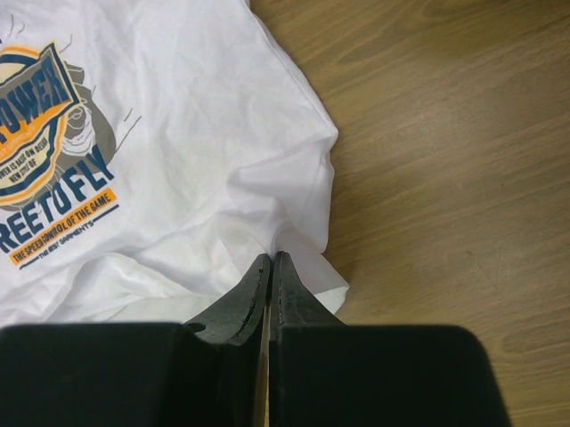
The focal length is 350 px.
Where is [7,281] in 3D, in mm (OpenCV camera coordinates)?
(-263, 62, 328)

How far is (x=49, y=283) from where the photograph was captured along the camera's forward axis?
1.002 ft

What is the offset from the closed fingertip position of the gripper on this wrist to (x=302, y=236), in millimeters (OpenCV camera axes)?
(16, -6, 85)

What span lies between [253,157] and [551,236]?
7.70 inches

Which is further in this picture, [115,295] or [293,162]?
[115,295]

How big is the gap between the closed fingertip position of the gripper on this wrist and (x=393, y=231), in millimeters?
114

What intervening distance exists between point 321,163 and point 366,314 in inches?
4.30

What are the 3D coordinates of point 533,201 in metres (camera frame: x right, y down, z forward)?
(0.148, -0.009, 0.209)

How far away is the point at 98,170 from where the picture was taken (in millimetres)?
283

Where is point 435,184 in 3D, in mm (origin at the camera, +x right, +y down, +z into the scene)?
(95, -20, 223)

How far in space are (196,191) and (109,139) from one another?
8.6cm

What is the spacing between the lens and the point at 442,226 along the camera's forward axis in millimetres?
225

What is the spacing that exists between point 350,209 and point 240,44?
0.446 ft

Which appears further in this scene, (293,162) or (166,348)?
(293,162)

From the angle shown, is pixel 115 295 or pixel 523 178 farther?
pixel 115 295

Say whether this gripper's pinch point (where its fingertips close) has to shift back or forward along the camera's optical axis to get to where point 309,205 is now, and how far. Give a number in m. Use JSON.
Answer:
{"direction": "forward", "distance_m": 0.086}

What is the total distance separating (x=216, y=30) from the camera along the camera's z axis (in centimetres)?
24.2

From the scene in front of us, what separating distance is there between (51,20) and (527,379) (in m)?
0.432

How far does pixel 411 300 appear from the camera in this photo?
23.5 cm

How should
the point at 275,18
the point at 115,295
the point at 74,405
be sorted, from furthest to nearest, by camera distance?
the point at 115,295 → the point at 275,18 → the point at 74,405

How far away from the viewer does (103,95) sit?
0.903 feet

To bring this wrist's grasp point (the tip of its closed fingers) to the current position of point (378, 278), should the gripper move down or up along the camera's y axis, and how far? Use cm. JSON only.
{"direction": "down", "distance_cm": 2.4}

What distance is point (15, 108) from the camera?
29.6cm

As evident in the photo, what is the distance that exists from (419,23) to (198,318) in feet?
0.721

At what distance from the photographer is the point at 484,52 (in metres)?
0.207

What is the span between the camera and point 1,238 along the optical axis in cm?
31.8

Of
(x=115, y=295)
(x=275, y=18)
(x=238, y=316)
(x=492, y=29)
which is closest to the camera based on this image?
(x=238, y=316)
